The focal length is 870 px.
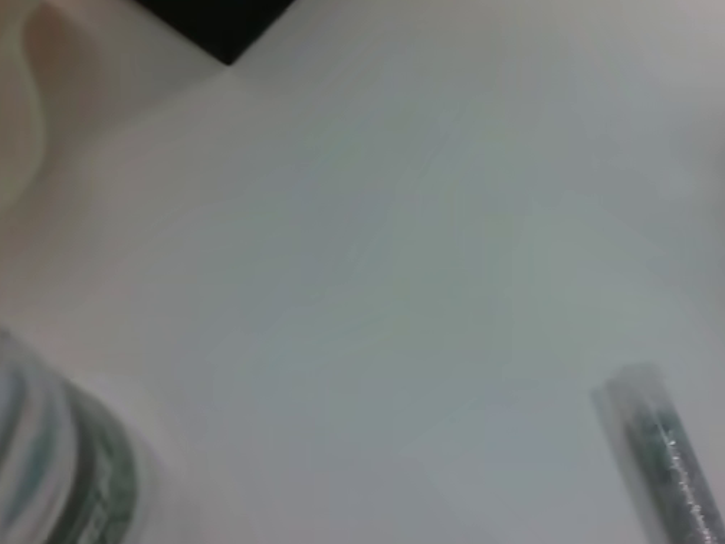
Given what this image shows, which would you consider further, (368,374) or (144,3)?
(144,3)

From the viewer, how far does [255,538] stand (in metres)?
0.258

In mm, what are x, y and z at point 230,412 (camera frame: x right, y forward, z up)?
(-40, 271, -43)

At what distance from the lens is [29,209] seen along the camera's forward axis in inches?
11.63

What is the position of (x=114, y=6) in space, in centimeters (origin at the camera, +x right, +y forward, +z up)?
(-9.0, 32.4, 9.7)

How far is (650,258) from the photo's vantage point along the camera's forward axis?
289 millimetres

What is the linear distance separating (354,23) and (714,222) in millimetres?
145

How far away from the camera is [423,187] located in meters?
0.298

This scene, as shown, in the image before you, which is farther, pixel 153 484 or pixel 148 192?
pixel 148 192

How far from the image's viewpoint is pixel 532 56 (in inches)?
12.47

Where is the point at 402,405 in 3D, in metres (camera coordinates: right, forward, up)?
(0.012, 0.271, -0.041)

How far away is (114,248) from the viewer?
0.290m

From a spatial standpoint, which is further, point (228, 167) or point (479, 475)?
point (228, 167)

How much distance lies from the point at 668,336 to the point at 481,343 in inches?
2.35

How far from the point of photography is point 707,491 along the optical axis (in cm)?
26.1

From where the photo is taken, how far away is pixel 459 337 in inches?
10.98

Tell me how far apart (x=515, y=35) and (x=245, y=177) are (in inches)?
4.42

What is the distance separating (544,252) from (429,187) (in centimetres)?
4.5

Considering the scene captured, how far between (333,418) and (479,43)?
147 millimetres

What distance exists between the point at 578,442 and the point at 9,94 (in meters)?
0.205

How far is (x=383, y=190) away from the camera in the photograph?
298mm
